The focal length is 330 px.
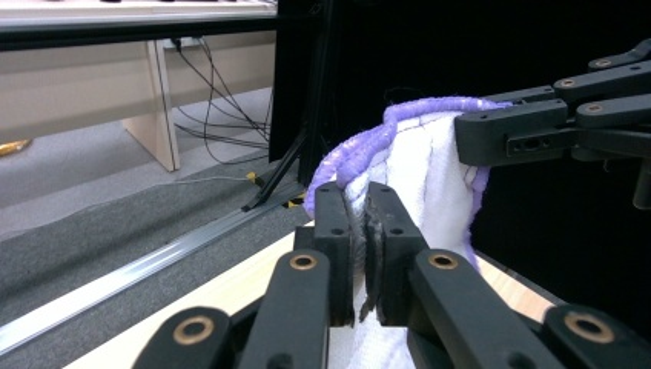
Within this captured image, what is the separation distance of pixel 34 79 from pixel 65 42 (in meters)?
0.514

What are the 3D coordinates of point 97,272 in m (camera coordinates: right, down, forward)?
(-0.749, 0.295, 1.091)

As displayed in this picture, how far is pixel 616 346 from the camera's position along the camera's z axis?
0.048m

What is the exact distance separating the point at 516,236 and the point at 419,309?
3.514 ft

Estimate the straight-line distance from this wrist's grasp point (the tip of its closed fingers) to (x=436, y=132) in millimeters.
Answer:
55

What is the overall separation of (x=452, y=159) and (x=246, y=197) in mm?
1409

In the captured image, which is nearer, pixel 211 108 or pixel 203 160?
pixel 203 160

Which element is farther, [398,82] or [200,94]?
[200,94]

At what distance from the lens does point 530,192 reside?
0.908 meters

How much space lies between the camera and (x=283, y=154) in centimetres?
151.9

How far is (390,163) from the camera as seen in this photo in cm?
12.6

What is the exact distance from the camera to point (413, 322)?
0.072 meters

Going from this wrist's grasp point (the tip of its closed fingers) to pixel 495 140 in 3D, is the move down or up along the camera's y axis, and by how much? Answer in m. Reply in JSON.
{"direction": "up", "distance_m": 0.024}

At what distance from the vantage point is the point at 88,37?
70.7cm

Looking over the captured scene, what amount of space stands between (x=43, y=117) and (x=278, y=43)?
0.830 m

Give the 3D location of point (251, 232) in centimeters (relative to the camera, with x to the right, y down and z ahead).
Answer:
(-29.2, 19.7, 133.2)

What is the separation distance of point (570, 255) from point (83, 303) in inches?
55.12

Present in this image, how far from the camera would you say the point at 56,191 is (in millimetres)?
1349

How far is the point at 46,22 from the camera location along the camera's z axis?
2.177ft

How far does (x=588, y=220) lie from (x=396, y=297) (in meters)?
1.003

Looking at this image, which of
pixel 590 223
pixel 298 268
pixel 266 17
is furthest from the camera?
pixel 266 17

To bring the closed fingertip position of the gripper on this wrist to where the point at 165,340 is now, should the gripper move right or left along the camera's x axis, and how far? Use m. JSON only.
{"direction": "left", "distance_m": 0.036}

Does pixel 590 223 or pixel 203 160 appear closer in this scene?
pixel 590 223

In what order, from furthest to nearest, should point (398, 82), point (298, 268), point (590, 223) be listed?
point (398, 82), point (590, 223), point (298, 268)

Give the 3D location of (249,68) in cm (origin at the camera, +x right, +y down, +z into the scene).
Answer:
(-34.4, -53.2, 153.3)

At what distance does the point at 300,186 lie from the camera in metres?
1.585

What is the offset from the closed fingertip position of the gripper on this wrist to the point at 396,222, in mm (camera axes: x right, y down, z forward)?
(7, 3, -32)
